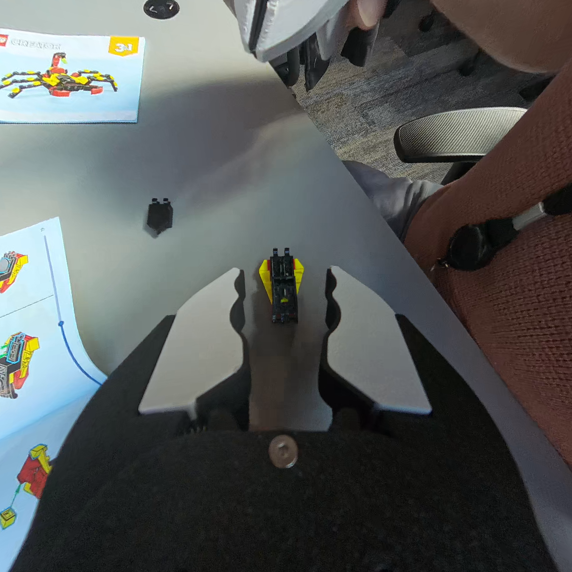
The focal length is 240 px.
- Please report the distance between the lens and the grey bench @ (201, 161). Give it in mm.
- Looks like 199 mm.
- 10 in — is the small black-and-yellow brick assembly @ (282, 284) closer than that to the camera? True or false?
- true
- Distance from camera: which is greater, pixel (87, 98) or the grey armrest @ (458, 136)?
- The grey armrest @ (458, 136) is further.
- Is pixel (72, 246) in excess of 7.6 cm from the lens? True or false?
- true
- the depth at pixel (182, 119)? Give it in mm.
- Close to 208 mm.
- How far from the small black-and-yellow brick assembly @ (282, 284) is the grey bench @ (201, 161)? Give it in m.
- I get 0.130 m.
